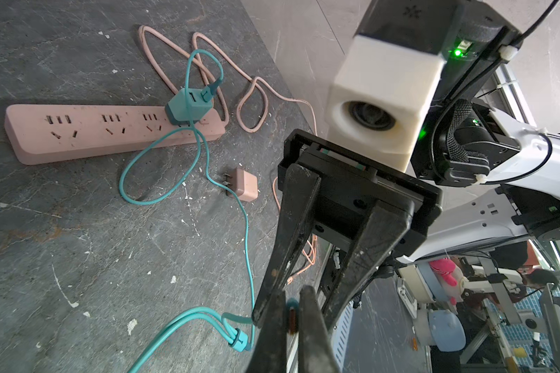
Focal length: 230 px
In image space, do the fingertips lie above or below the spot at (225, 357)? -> Above
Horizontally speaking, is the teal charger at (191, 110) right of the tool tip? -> No
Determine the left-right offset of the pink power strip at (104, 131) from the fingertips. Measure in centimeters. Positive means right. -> -19.2
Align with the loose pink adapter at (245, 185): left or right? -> left
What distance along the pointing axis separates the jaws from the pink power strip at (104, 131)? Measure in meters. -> 0.169
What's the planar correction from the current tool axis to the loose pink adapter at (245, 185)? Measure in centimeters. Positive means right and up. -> [-7.5, -9.9]
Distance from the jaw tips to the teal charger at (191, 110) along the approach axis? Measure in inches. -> 9.1
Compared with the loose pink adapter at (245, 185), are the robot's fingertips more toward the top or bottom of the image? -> Bottom
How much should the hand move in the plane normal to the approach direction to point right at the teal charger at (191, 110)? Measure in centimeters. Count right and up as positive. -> [-12.6, 2.0]
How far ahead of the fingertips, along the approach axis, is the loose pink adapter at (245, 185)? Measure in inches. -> 10.3
